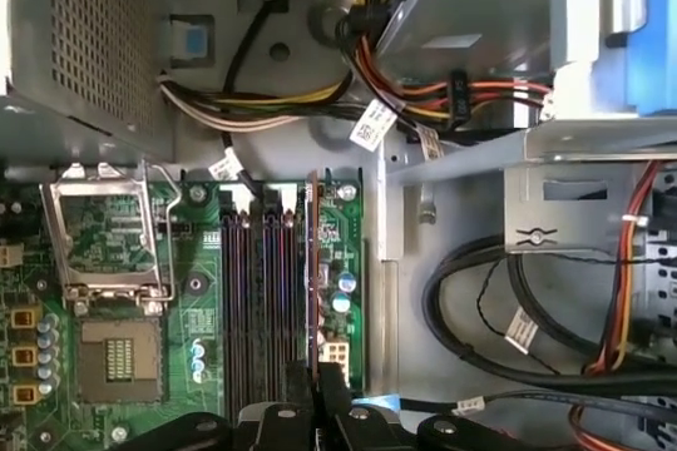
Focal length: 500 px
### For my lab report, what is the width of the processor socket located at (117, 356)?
4.0 cm

